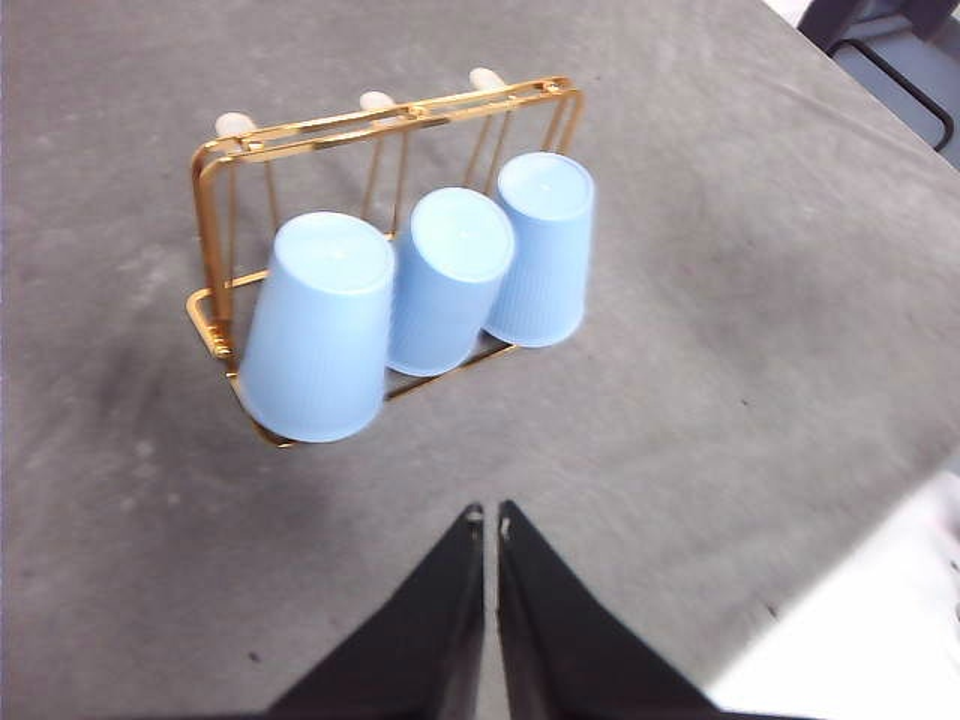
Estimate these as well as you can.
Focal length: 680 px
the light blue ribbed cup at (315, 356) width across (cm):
6.8
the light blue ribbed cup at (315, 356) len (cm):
12.6
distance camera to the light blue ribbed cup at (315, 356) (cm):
33.6
